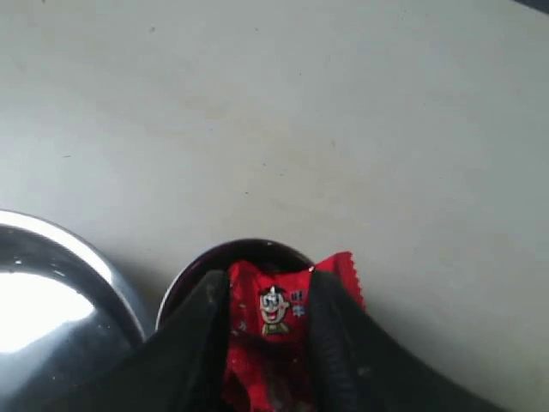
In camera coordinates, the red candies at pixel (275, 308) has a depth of 0.13 m.
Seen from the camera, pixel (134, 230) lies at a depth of 0.24 m.
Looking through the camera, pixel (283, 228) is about 0.24 m away.
